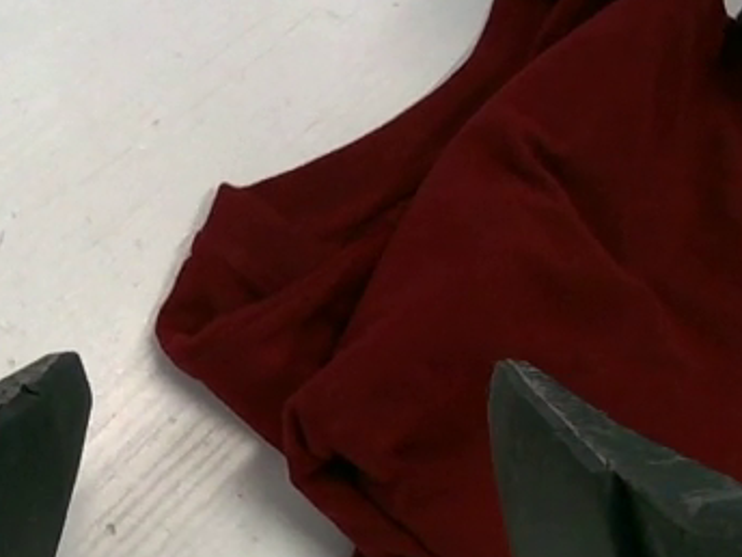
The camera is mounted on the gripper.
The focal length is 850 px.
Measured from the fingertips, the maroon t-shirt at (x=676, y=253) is 18.2 cm away.
